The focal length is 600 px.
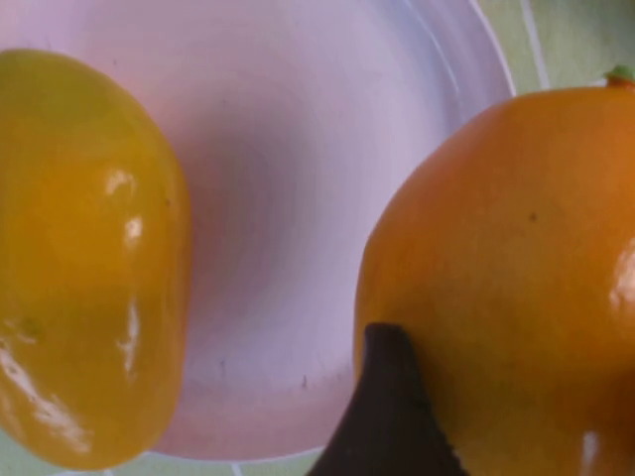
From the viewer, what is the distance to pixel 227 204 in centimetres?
20.3

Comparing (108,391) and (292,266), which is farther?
(292,266)

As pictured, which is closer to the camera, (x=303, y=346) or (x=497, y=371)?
(x=497, y=371)

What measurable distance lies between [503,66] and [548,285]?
107 mm

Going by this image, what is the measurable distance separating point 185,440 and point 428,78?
0.478 ft

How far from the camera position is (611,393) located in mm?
94

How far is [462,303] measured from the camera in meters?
0.102

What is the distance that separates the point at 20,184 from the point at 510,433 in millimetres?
123

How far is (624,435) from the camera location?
96 millimetres

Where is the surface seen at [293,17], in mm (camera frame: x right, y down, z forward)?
(-6, -72, 186)

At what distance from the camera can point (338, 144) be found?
0.196m

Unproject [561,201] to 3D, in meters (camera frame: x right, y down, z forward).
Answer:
(0.039, -0.008, 0.097)

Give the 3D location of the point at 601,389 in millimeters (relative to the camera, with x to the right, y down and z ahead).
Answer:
(45, 21, 94)

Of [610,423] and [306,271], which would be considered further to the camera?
[306,271]

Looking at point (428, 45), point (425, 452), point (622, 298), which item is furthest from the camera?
point (428, 45)

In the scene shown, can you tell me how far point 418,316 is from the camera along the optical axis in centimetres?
10.8

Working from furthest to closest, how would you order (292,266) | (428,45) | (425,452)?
(292,266)
(428,45)
(425,452)

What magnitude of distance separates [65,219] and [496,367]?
4.29 inches

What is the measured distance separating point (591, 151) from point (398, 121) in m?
0.101

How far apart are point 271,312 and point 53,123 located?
3.75 inches

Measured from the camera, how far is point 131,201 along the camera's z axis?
0.162m

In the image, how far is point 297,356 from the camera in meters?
0.216

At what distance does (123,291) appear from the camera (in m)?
0.161
